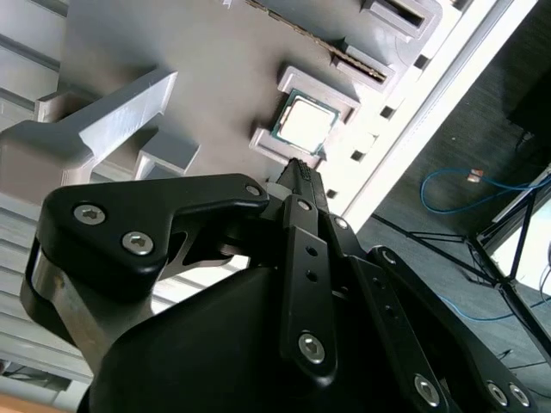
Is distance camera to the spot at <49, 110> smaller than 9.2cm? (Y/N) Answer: N
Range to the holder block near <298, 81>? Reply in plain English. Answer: 22.8cm or so.
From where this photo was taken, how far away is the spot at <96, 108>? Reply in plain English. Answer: That's 15.7cm.
